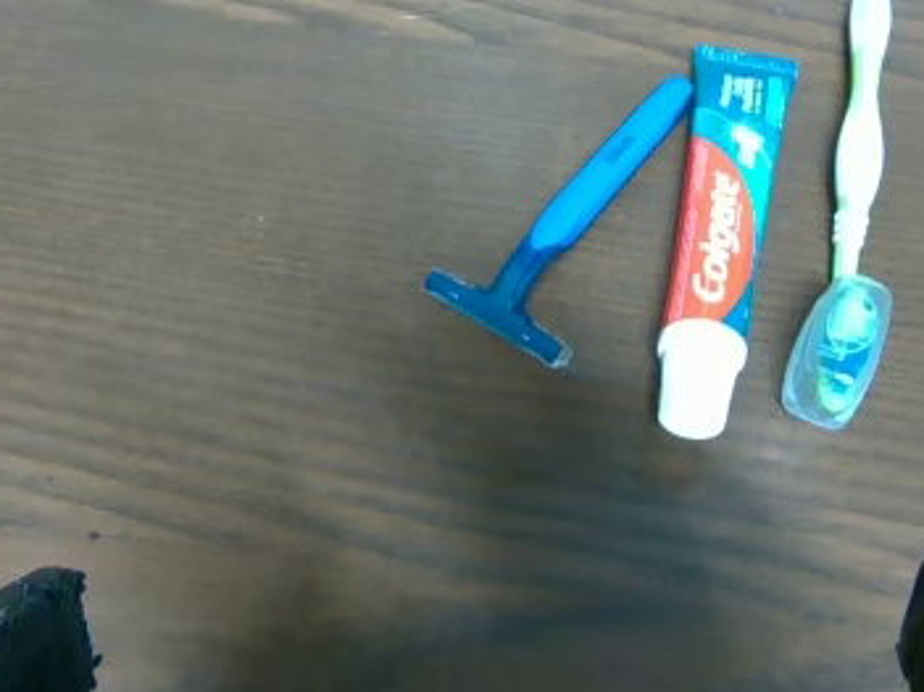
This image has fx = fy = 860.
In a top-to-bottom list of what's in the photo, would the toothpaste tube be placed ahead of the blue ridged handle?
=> Yes.
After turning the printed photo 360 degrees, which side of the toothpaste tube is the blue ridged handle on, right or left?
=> Left.
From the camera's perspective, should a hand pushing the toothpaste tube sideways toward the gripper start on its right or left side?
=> Right.
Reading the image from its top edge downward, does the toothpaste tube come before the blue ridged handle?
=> Yes.
